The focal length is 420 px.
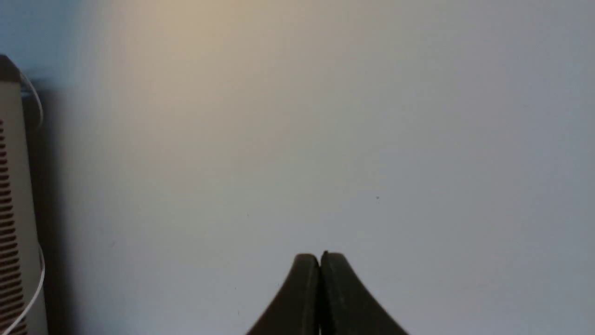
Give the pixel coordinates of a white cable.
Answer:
[42,114]

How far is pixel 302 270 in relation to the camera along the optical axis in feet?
0.347

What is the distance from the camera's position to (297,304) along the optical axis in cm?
8.8
